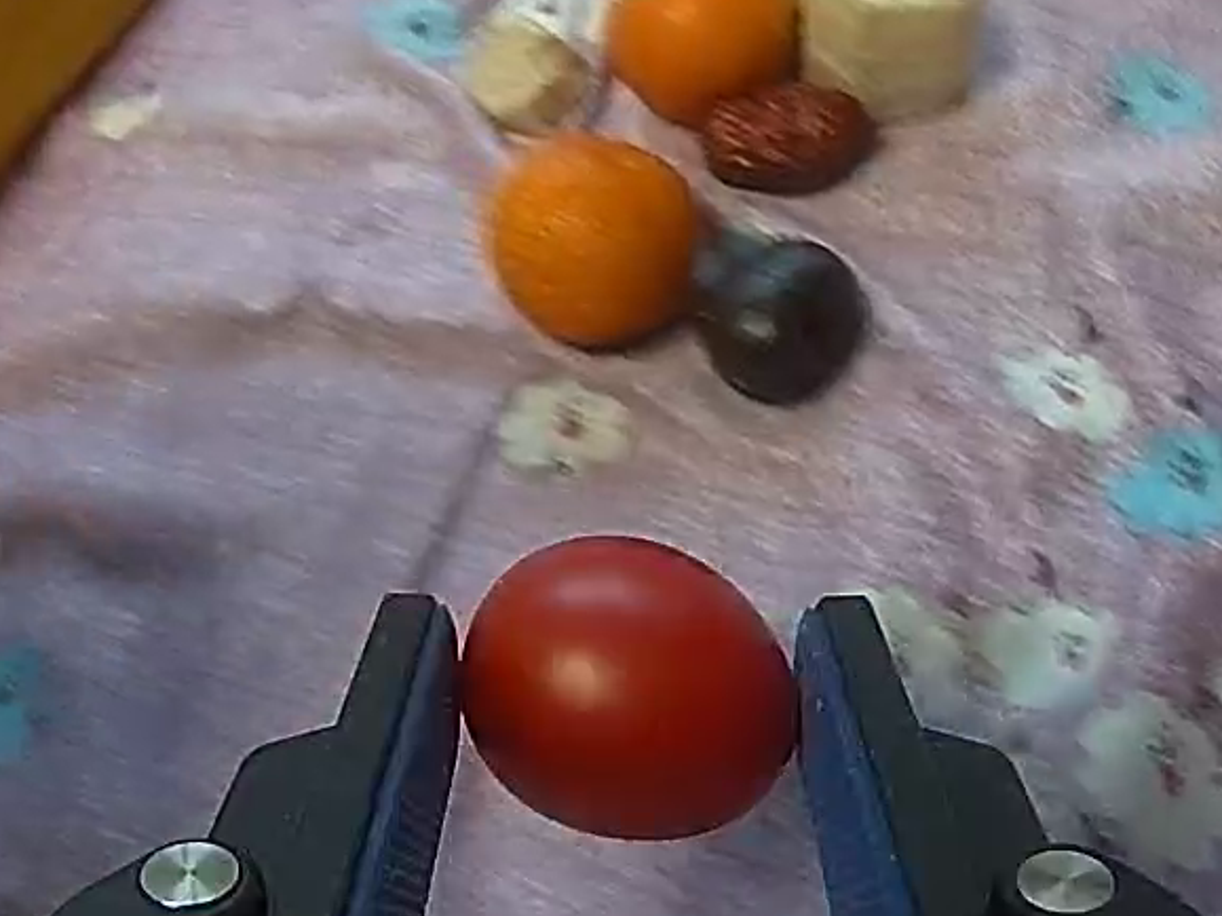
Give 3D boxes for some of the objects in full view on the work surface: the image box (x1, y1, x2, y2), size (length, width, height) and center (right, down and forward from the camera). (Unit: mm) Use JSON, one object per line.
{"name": "dark purple fruit", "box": [692, 232, 870, 407], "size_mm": [26, 23, 16], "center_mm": [27, -20, 202]}
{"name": "orange fruit", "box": [485, 133, 699, 348], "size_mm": [31, 29, 26], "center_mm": [-2, -31, 209]}

